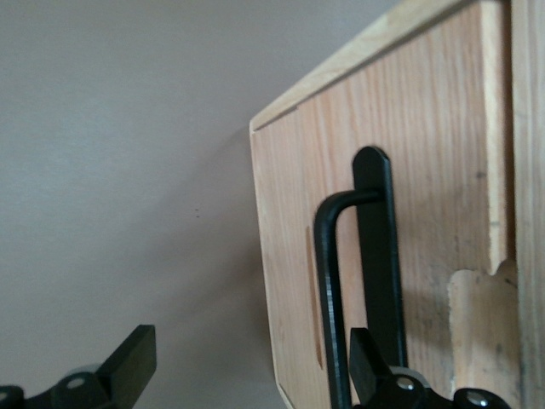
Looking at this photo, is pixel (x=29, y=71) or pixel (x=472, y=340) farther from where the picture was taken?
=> pixel (x=29, y=71)
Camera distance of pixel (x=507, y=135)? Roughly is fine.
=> 11 cm
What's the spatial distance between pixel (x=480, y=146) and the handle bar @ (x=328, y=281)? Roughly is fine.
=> 8 cm
